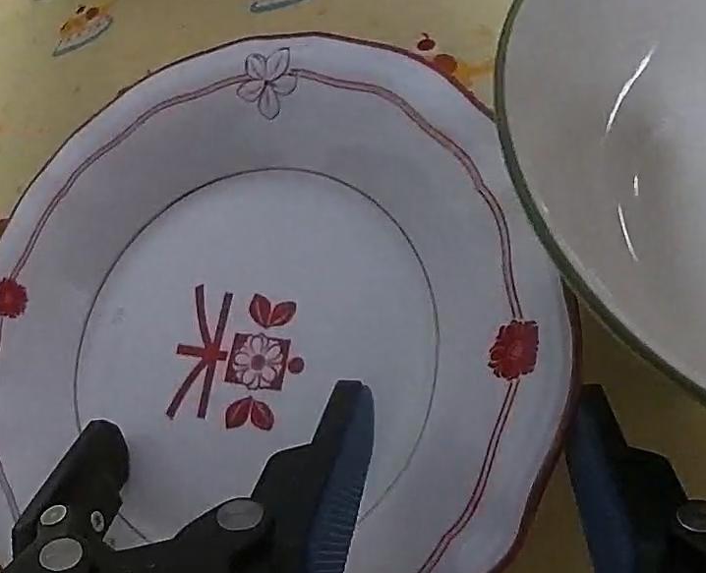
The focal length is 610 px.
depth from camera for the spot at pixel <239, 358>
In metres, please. 0.164
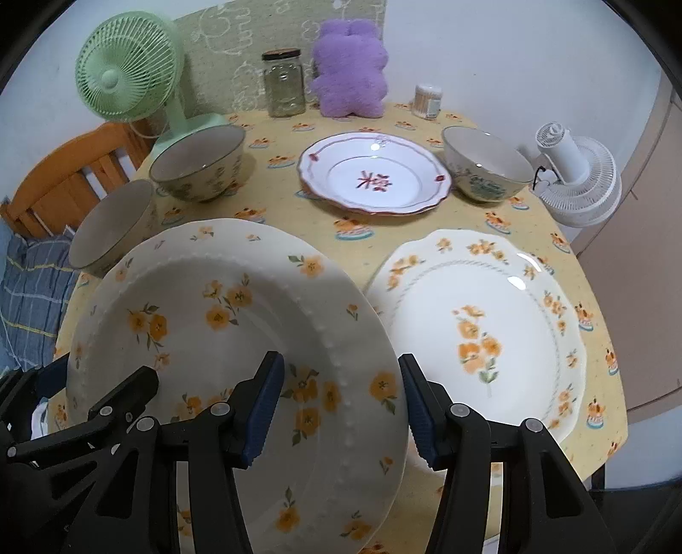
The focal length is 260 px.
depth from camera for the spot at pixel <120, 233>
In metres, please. 0.229
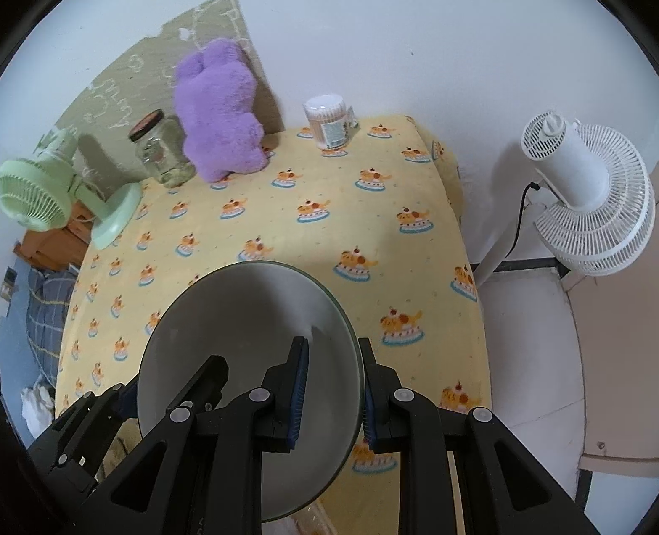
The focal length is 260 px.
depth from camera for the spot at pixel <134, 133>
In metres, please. 0.284
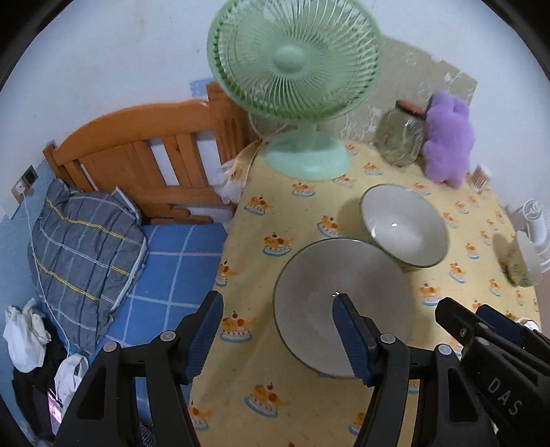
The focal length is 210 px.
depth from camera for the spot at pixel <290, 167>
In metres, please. 0.358
